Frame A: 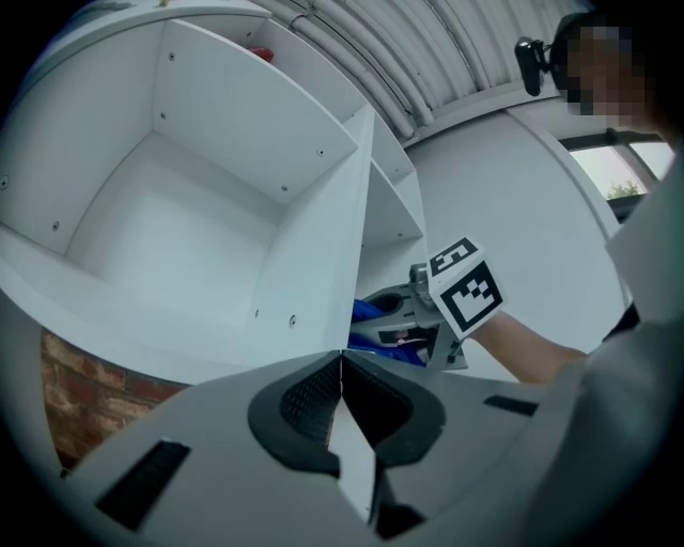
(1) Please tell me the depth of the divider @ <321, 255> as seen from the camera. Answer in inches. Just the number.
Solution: 7.1
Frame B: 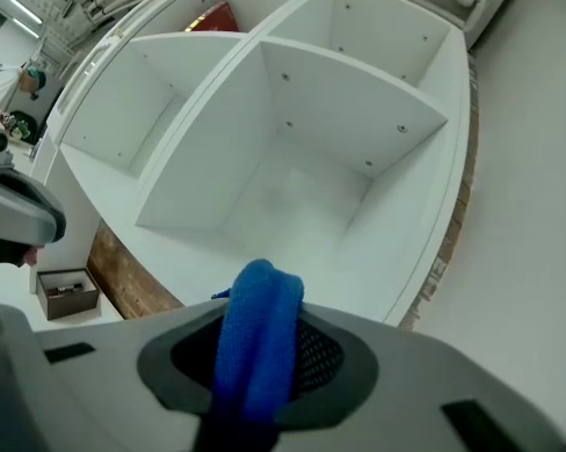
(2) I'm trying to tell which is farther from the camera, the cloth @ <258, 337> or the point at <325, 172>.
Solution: point at <325, 172>
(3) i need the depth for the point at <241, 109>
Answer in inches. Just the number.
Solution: 9.0
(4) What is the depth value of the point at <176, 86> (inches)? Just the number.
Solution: 14.8
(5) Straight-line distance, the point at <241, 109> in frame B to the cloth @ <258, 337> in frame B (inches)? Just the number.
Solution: 11.1
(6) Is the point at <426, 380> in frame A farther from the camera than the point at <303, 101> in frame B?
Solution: No.
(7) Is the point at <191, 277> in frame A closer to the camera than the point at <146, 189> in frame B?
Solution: No.
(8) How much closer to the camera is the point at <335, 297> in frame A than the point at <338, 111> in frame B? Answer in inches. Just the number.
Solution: 3.9
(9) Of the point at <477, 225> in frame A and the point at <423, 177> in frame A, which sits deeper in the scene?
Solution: point at <423, 177> in frame A
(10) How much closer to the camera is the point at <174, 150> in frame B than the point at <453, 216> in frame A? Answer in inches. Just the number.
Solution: 21.4
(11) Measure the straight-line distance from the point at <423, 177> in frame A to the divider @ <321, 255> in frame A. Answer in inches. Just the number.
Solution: 44.2
